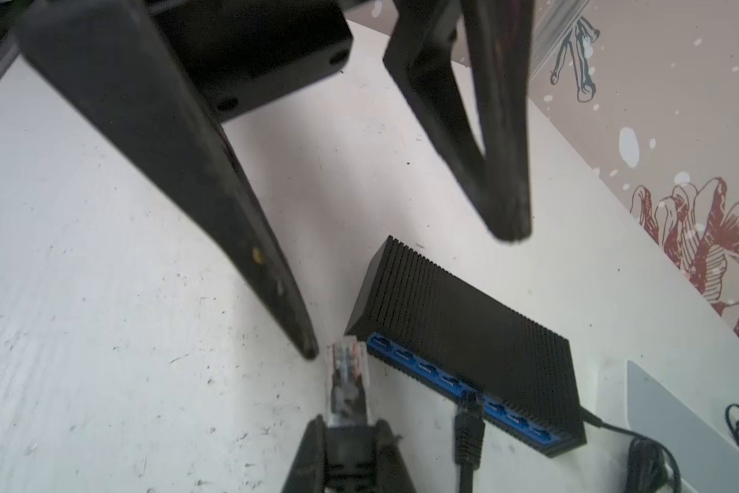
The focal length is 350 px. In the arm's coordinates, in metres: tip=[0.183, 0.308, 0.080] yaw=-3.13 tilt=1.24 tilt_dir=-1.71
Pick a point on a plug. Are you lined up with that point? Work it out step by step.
Plug: pixel (346, 378)
Where the gripper would land if lowered vertically: (344, 436)
Gap right in the image ≈ -0.004 m
Gap up in the image ≈ 0.011 m
Image right, in the arm's axes = (cos(yaw), sin(yaw)) = (cos(-3.13), sin(-3.13)) = (-1.000, -0.012)
Image up, in the arm's axes = (-sin(yaw), cos(yaw)) = (0.012, -1.000)
Move = gap right × image right + gap up × image up = -0.004 × (-1.000, -0.012) + 0.011 × (0.012, -1.000) = (0.004, -0.011) m
Target = tip + move = (0.183, 0.308) + (0.004, -0.011) = (0.187, 0.297) m
Length of the move = √(0.004² + (-0.011)²) = 0.012 m
Lined up (within 0.02 m)? 0.012 < 0.02, so yes
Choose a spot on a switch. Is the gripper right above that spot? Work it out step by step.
Switch: pixel (472, 329)
Where the gripper would land if lowered vertically: (344, 436)
Gap right in the image ≈ 0.105 m
Gap up in the image ≈ 0.076 m
Image right, in the arm's axes = (cos(yaw), sin(yaw)) = (cos(-3.13), sin(-3.13)) = (-1.000, -0.012)
Image up, in the arm's axes = (-sin(yaw), cos(yaw)) = (0.012, -1.000)
Move = gap right × image right + gap up × image up = 0.105 × (-1.000, -0.012) + 0.076 × (0.012, -1.000) = (-0.104, -0.077) m
Target = tip + move = (0.183, 0.308) + (-0.104, -0.077) = (0.079, 0.231) m
Length of the move = √((-0.104)² + (-0.077)²) = 0.129 m
Lined up (within 0.02 m)? 0.129 ≥ 0.02, so no
